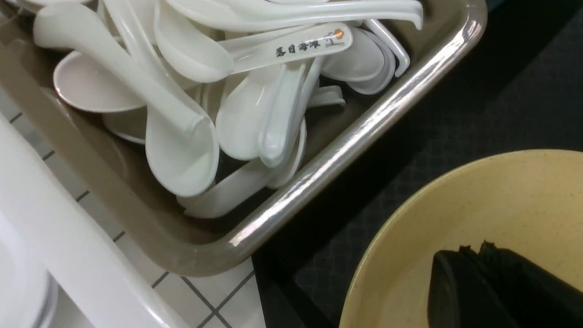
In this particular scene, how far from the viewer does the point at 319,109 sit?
33.3 centimetres

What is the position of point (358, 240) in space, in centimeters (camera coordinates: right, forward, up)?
(4.5, 30.7, -5.1)

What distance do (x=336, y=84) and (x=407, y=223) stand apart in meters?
0.133

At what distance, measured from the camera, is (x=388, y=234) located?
22.7cm

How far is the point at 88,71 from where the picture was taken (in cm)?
27.2

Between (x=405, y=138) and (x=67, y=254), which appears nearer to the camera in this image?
(x=67, y=254)

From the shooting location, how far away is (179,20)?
0.917 ft

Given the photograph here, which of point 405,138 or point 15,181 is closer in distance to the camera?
point 15,181

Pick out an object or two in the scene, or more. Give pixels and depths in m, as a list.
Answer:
- yellow bowl [506, 198]: 0.256 m

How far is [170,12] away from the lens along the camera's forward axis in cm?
28.0

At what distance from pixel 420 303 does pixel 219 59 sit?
0.180 m

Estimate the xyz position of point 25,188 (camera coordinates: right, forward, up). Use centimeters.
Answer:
(-9.8, 17.4, -0.9)

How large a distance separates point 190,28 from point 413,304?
0.671ft

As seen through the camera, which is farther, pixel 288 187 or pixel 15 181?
pixel 288 187

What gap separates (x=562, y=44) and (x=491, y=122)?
88 millimetres

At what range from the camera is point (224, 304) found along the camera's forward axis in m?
0.297

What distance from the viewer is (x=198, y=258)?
0.710 ft

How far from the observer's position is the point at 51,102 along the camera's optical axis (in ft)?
0.823
